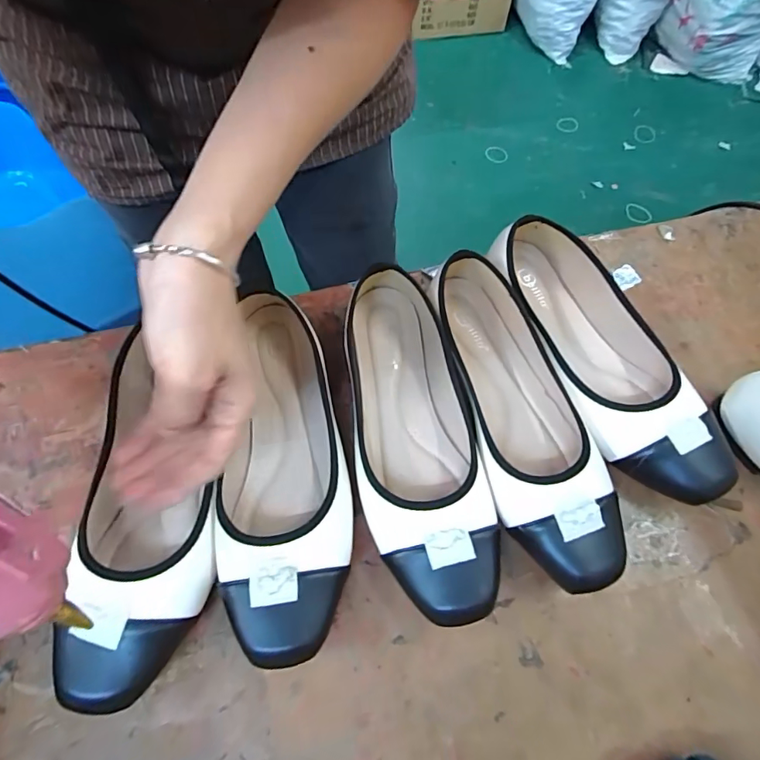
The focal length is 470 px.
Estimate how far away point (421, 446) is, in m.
0.305
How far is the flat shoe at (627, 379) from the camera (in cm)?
35.0
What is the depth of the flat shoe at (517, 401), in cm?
33.4
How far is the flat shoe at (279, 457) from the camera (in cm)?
32.0
